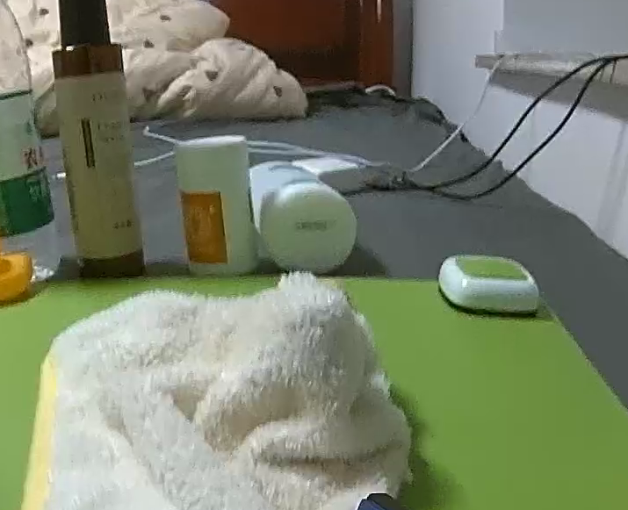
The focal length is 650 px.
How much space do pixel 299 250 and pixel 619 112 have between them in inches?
13.80

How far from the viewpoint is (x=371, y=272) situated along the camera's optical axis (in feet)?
1.339

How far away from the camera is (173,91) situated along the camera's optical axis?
1120 mm

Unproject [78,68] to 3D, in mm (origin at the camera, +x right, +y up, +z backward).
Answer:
(-132, 112, -357)

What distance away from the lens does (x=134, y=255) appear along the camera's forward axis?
39.9 centimetres

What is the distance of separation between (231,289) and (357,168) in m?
0.306

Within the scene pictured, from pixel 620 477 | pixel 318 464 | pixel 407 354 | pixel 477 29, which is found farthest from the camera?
pixel 477 29

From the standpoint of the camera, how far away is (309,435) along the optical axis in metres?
0.182

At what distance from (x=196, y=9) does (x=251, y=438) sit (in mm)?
1357

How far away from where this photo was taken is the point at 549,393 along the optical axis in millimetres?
267

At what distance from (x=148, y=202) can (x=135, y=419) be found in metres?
0.408

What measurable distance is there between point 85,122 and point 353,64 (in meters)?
1.707

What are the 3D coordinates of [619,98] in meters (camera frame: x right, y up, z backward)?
(0.281, 0.145, -0.539)

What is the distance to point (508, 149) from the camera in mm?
883

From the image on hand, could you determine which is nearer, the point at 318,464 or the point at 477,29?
the point at 318,464

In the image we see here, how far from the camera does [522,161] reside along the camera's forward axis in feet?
2.673

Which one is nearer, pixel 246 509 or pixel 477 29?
pixel 246 509

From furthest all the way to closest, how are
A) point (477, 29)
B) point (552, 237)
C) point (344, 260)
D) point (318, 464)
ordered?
point (477, 29) → point (552, 237) → point (344, 260) → point (318, 464)

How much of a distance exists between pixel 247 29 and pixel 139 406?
1.923m

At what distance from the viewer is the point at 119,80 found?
0.372 meters

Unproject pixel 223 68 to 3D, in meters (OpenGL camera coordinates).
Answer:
(-0.156, 0.349, -1.181)

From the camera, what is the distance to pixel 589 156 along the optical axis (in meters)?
0.618

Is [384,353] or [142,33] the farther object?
[142,33]
